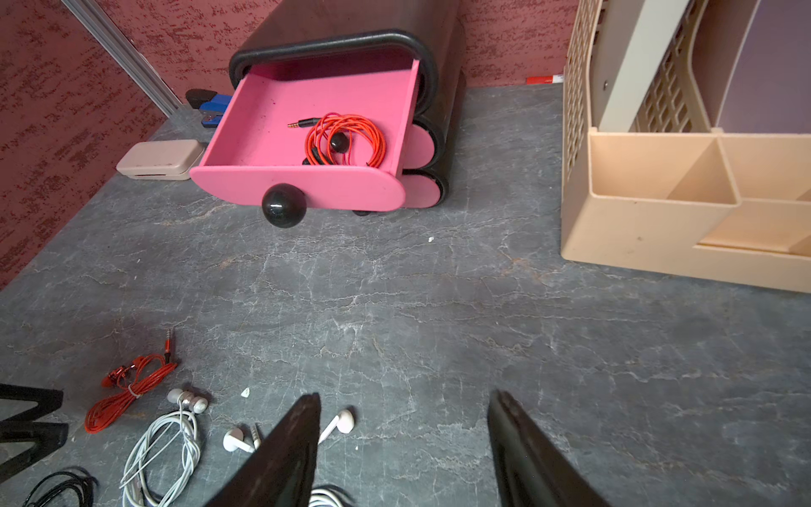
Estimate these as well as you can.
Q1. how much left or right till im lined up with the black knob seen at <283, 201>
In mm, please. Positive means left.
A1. 83

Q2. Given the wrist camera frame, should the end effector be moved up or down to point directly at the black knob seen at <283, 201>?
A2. up

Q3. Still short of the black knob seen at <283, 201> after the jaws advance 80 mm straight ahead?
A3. yep

